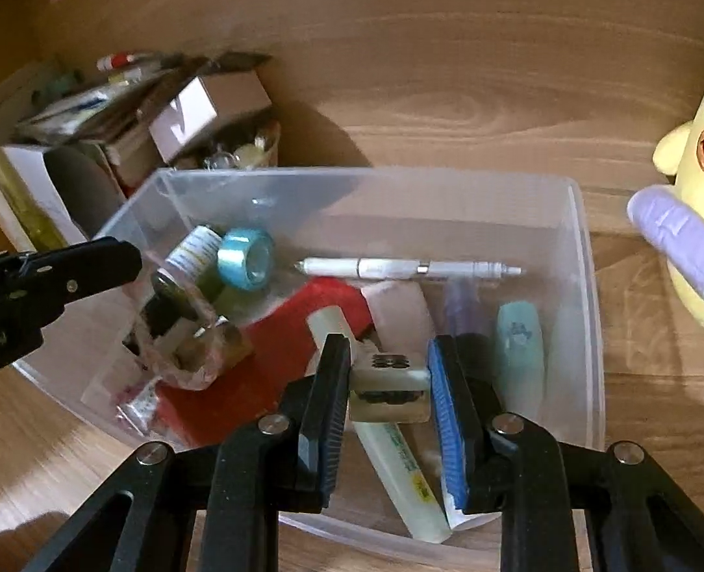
From the camera, how far is the spot at pixel (523,58) (mm)? Return JSON.
Answer:
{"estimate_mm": 212}
From where this photo was taken, how far away is the spot at pixel (651,154) (mm)? Return JSON.
Answer:
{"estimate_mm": 217}
closer to camera: the spot at pixel (175,121) or the spot at pixel (312,432)? Return JSON.
Answer:
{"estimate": "spot at pixel (312,432)"}
Calculate the distance from the spot at pixel (606,90) to the spot at pixel (630,159). [mm] Return JSON.
Answer:
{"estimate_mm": 58}
Estimate the distance from the camera to the spot at pixel (274,183). [mm] Return JSON.
Answer:
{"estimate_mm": 218}
From this vantage point, how far off is the spot at pixel (606,90) (mm)? Return JSON.
Answer:
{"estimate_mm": 202}
Please determine how far apart the spot at pixel (274,183) and the spot at pixel (312,432) are. [mm] Return JSON.
Answer:
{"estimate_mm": 168}
